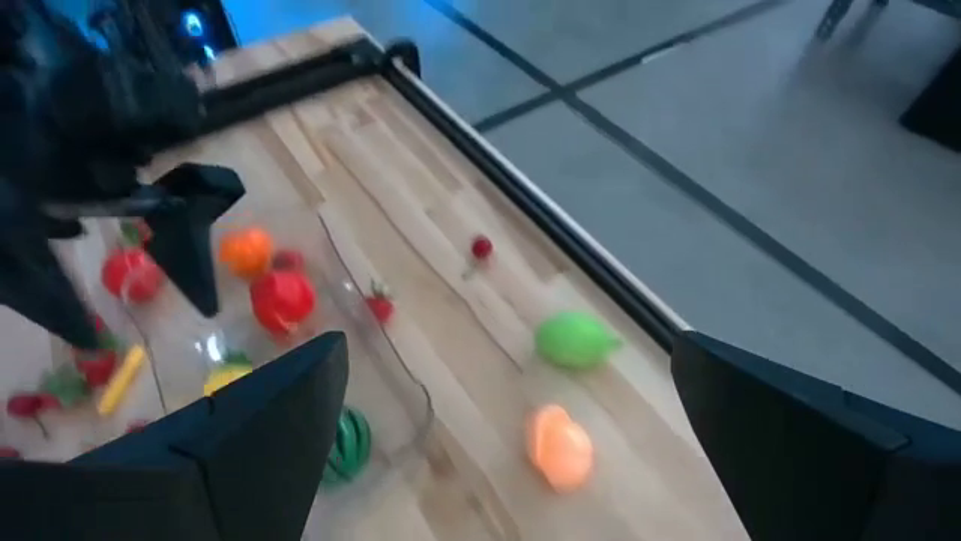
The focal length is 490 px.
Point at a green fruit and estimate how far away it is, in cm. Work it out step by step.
Position in the image: (575, 343)
Edge pixels: (535, 340), (619, 340)
Size in the image = 619 - 535 = 84 px
True size: about 7.9 cm
Distance = focal length * true size / size in the image = 490 * 7.9 / 84 = 46.1 cm
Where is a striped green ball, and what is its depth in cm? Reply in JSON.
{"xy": [349, 457], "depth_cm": 35.9}
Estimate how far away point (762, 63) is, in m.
2.345
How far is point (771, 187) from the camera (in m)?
1.857
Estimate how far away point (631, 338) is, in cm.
49.1
